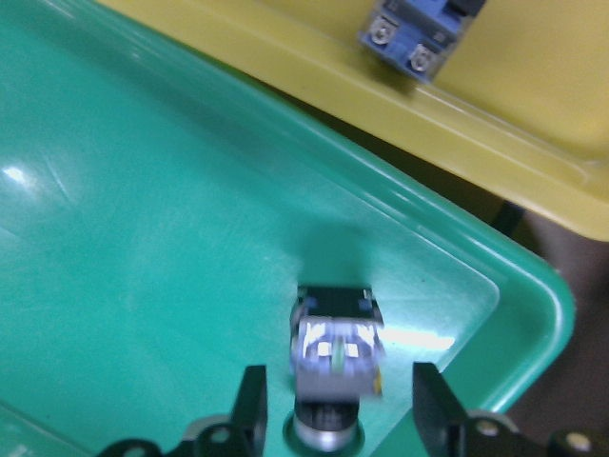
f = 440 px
Input: From where the camera is, is the surface at column 500, row 152 the more distant one compared to the surface at column 297, row 410?
Output: No
Input: From where the camera is, is the surface at column 410, row 93 the more distant one compared to the surface at column 31, row 31?
Output: No
Input: From where the camera is, is the surface at column 432, row 367 the more distant one compared to the surface at column 218, row 142?
Output: No
